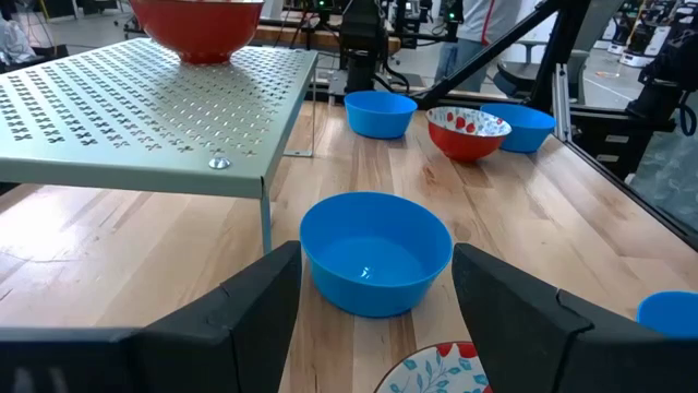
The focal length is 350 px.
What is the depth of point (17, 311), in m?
0.255
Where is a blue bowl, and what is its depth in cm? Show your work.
Pixel: (376, 251)
Edges: (376, 192), (376, 317)
Size in the image = 317 - 192 = 125 px
Actual size ≈ 11.0 cm
Depth = focal length × actual size / size in the image = 350 × 11.0 / 125 = 30.8 cm
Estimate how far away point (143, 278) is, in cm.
29.2
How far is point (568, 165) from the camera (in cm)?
57.2
